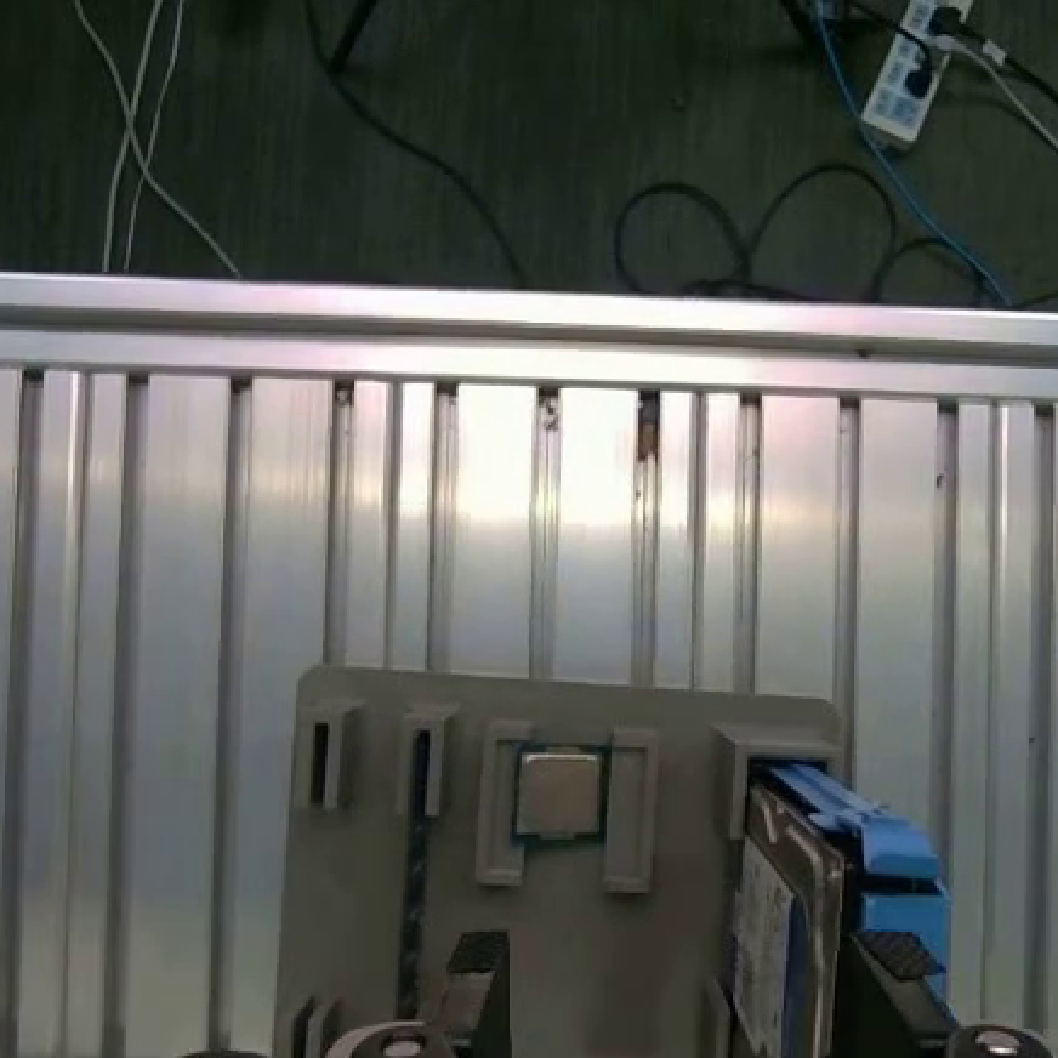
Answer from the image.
[request] Cutting the photo along a vertical line between the disk at (780, 935) and the square processor chip at (556, 794), which half, right or left, would the disk at (780, 935) end up in?
[reply] right
[request] With x increasing toward the image's left edge, which of the disk at (780, 935) or the square processor chip at (556, 794) has the larger x?
[reply] the square processor chip
